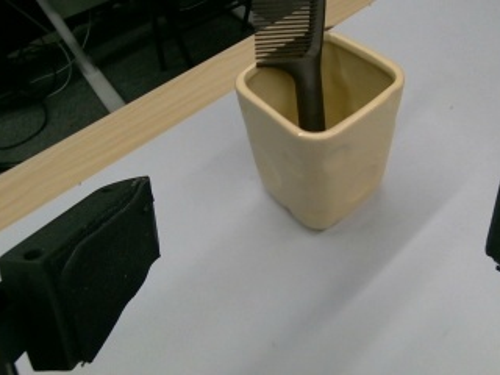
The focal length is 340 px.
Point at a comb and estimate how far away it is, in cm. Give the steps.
Pixel: (288, 19)
Endpoints: (257, 65), (319, 65)
Size in the image = 319 - 257 = 62 px
Real size ~ 4.1 cm
Depth = focal length * real size / size in the image = 340 * 4.1 / 62 = 22.5 cm
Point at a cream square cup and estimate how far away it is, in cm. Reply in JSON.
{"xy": [322, 167], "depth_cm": 19.4}
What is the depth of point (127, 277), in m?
0.079
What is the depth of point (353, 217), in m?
0.269
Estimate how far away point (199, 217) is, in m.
0.279
